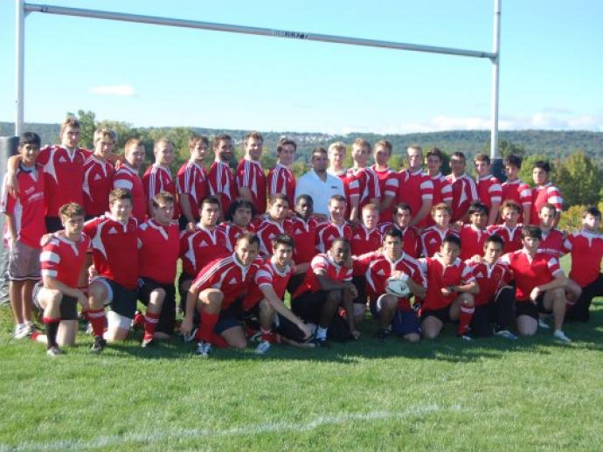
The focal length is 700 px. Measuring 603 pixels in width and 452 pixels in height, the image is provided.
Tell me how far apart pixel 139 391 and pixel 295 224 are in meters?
2.62

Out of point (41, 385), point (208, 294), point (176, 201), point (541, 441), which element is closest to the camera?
point (541, 441)

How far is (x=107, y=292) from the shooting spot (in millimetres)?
5719

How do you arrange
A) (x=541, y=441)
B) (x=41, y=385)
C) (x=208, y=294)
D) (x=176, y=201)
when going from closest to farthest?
1. (x=541, y=441)
2. (x=41, y=385)
3. (x=208, y=294)
4. (x=176, y=201)

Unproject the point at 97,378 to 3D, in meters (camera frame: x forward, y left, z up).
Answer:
(4.71, 1.37, -1.02)

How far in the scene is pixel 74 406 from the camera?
13.5 feet

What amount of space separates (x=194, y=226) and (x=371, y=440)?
300 centimetres

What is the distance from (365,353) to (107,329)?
7.04ft

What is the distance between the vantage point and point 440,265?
6395mm

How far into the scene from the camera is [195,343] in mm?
5766

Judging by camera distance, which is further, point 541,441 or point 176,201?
point 176,201

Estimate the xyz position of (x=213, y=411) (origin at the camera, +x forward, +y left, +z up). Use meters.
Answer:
(4.08, 0.51, -1.08)

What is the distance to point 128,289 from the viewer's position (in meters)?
5.89

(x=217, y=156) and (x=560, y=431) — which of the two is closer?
(x=560, y=431)

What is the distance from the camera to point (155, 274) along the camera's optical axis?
19.7 ft

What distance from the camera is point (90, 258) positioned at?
5.95 metres

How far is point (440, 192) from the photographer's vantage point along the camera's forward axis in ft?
24.5

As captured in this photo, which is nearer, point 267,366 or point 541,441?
point 541,441

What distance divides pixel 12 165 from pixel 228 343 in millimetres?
2320

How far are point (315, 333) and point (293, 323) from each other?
0.34 meters

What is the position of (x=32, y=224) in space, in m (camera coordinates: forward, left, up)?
(5.95, 2.27, 0.01)

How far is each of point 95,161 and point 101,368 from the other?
2154 millimetres

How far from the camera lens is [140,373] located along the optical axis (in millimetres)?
4812
